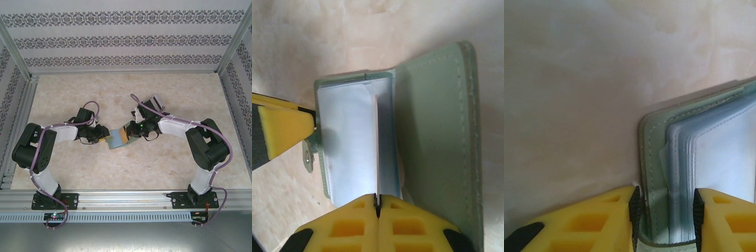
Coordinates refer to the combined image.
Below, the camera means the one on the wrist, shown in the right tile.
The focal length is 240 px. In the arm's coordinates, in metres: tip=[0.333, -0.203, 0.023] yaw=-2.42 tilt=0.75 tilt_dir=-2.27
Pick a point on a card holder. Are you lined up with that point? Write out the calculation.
Card holder: pixel (725, 139)
Spot straight below the gripper: (667, 198)
Error right in the picture ≈ 0.031 m
Error up in the picture ≈ 0.017 m
Picture right, in the arm's axes = (cos(yaw), sin(yaw)) = (cos(-2.42), sin(-2.42)) = (-0.751, -0.661)
Picture up, in the arm's axes = (-sin(yaw), cos(yaw)) = (0.661, -0.751)
Move = error right × picture right + error up × picture up = 0.031 × (-0.751, -0.661) + 0.017 × (0.661, -0.751) = (-0.012, -0.033) m
New position = tip + move = (0.333, -0.203) + (-0.012, -0.033) = (0.321, -0.236) m
Distance to move = √((-0.012)² + (-0.033)²) = 0.035 m
Lined up (within 0.02 m)? 0.035 ≥ 0.02, so no
